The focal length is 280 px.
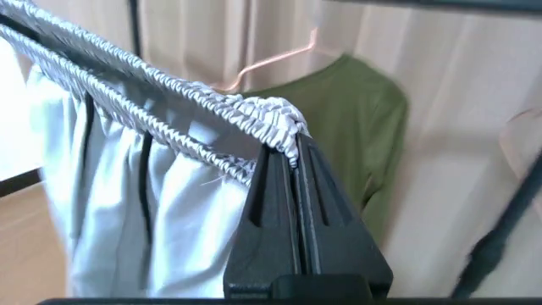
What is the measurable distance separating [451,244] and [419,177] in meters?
0.20

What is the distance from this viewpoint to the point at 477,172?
0.57 meters

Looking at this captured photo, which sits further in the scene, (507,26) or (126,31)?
(126,31)

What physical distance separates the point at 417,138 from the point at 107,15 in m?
0.79

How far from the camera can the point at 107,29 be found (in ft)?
2.34

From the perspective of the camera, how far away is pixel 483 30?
0.45 m

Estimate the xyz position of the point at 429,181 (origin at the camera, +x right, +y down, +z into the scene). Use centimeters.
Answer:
(36.0, 6.4, 61.4)

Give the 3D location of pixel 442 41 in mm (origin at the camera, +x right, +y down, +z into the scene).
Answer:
(305, -194, 479)

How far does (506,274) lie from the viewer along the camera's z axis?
2.136 feet

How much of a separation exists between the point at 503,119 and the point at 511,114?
1.4 cm

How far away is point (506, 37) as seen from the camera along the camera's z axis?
0.45 metres

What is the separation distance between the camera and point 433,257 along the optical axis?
0.70 metres

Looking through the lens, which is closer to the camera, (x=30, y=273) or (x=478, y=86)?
(x=478, y=86)

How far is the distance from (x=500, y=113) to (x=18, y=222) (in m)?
1.75

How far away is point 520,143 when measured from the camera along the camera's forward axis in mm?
517

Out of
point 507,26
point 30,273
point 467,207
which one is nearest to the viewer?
point 507,26

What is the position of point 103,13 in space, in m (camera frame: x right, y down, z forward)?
(-0.414, -0.350, 0.690)

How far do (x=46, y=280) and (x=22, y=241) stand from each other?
27.1cm

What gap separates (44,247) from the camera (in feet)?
3.72

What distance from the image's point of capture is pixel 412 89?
537 mm

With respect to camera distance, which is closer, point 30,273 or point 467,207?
point 467,207

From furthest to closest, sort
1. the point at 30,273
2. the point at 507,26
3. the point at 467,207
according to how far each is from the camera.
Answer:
1. the point at 30,273
2. the point at 467,207
3. the point at 507,26

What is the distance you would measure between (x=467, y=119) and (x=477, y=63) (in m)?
0.10
